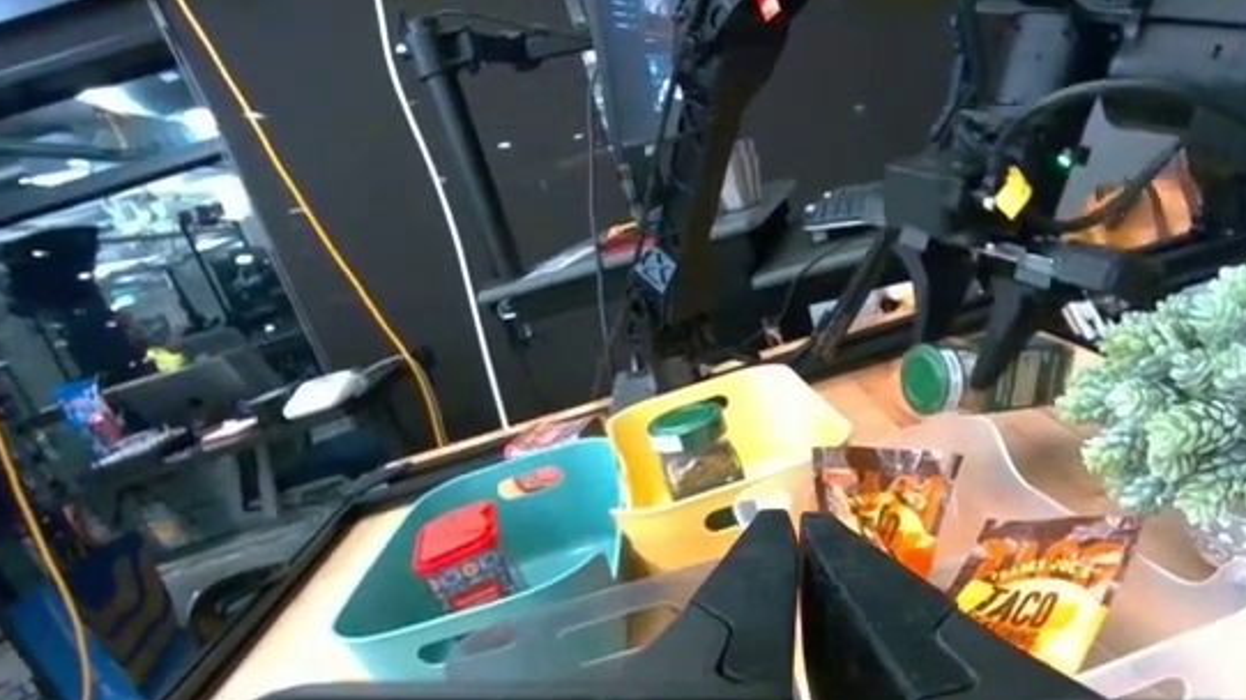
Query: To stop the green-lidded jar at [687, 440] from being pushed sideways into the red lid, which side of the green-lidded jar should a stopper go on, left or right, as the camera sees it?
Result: Left
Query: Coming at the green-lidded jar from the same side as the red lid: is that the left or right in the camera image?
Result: Left
